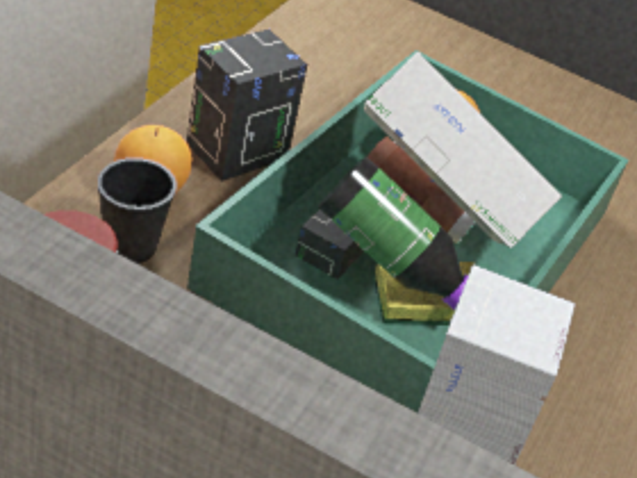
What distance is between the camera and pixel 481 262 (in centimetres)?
107.5

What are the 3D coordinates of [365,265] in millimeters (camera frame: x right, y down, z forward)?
(44, 24, 1047)

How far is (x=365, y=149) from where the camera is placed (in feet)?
3.85

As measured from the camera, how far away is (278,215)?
1075mm

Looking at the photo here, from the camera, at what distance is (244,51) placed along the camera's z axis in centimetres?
105.7

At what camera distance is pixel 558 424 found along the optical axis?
0.95m

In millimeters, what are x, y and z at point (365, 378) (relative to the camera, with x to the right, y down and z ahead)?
(39, 114, 925)

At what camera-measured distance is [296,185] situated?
1.08 metres

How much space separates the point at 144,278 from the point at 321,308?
656mm

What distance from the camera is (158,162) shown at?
1.02 m

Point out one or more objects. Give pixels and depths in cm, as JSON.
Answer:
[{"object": "box", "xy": [460, 151], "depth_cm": 93.9}, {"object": "bottle", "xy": [396, 233], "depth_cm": 94.6}, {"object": "cup", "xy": [135, 190], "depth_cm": 100.6}]

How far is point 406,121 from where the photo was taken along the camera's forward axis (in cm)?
93.8
